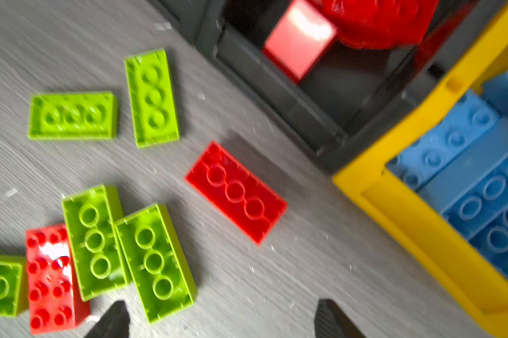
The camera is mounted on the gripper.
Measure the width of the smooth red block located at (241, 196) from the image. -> Just about 3.2 cm.
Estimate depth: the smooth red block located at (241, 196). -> Around 19.6 cm.
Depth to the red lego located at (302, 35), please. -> Around 17.9 cm.
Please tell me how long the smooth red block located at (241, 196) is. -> Around 6.4 cm, longest side.
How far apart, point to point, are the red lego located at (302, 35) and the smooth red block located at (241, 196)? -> They're about 10.3 cm apart.
